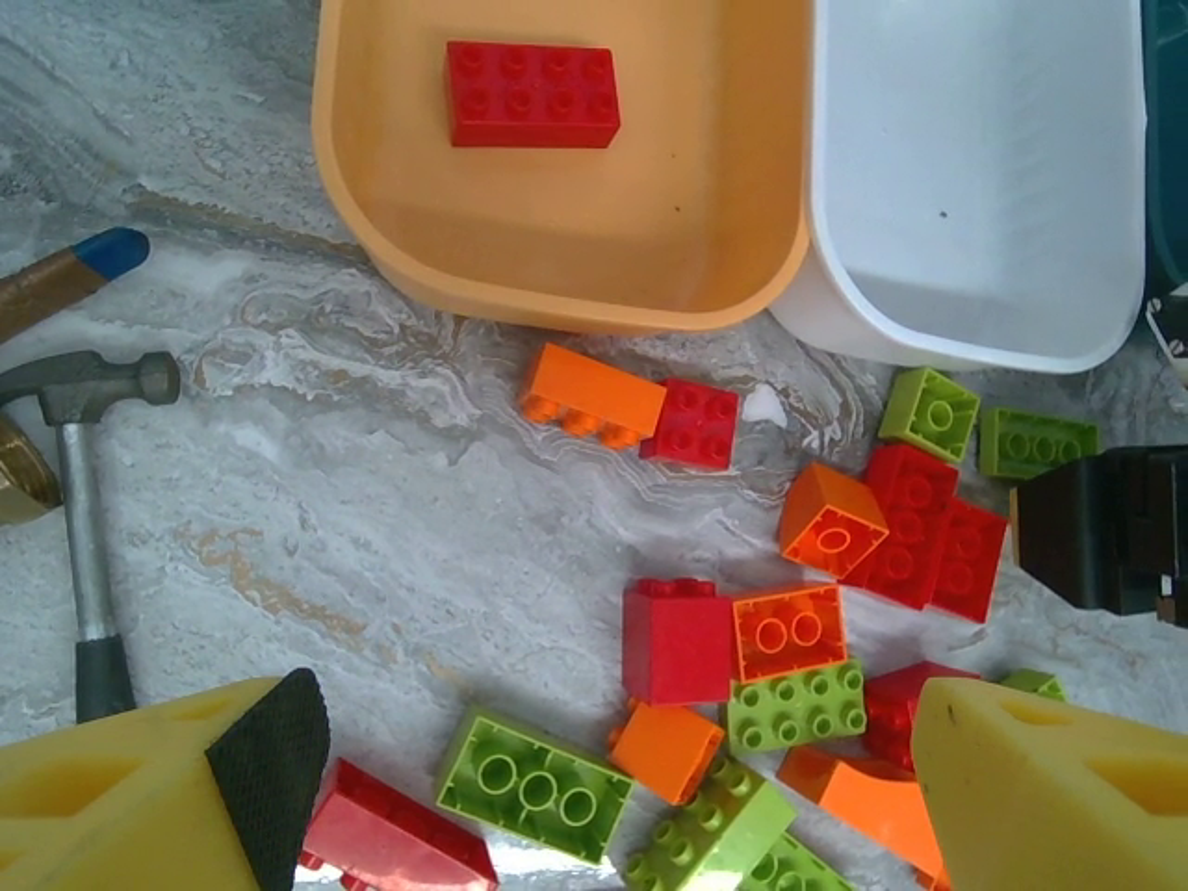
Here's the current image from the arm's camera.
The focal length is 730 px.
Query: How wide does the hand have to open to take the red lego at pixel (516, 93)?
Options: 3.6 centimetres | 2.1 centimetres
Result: 3.6 centimetres
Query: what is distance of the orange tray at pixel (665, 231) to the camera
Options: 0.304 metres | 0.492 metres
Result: 0.304 metres
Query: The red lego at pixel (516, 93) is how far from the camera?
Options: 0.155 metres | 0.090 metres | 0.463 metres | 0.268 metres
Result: 0.268 metres
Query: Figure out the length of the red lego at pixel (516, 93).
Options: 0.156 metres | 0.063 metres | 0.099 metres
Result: 0.063 metres
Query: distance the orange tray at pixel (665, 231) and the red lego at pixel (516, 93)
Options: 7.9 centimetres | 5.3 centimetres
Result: 7.9 centimetres
